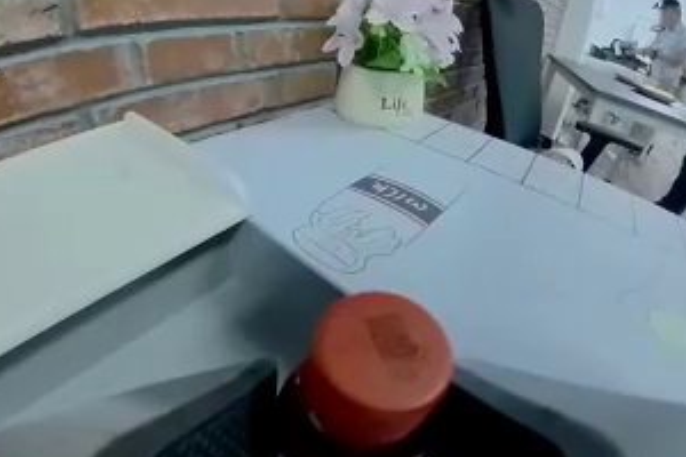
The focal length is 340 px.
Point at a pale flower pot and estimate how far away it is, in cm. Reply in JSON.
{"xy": [369, 99], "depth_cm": 44.2}
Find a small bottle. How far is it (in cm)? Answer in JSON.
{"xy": [373, 378], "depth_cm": 6.5}
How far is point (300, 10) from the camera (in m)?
0.420
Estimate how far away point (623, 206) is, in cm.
35.1
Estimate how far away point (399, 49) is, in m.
0.373
